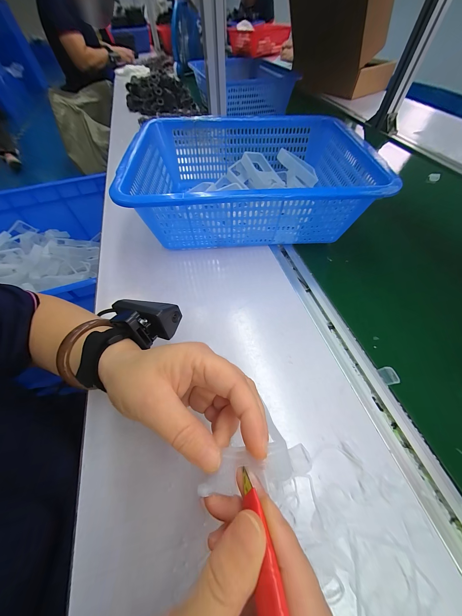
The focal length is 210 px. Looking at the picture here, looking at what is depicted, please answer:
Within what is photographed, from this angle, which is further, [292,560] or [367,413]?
[367,413]

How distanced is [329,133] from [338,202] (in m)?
0.266

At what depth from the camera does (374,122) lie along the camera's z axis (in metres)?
0.715

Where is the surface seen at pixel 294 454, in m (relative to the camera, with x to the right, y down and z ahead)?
(0.063, 0.146, 0.208)

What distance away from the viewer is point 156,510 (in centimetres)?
19.2

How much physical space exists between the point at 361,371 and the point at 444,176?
0.609 metres

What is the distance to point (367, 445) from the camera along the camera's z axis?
21.0 cm

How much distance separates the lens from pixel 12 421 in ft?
0.612

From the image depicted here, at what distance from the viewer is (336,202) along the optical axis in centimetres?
28.8

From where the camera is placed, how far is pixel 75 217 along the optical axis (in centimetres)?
78.4

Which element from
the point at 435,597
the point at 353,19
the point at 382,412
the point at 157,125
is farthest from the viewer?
the point at 353,19

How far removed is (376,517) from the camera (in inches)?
7.17

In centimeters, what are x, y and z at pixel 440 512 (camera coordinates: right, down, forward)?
(18.8, 18.4, 18.8)

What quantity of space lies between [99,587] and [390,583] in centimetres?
22.7

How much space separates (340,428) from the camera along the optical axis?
219mm

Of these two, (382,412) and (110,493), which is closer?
(110,493)

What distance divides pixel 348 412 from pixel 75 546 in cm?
27.9

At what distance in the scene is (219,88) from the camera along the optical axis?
79.2cm

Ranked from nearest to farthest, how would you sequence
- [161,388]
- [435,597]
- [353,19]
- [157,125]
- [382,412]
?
[161,388] < [435,597] < [382,412] < [157,125] < [353,19]

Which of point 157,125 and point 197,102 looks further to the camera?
point 197,102

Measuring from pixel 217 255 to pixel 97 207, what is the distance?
674 mm

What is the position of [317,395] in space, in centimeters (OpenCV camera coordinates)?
(9.8, 9.9, 23.7)

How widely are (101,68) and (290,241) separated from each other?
2273mm
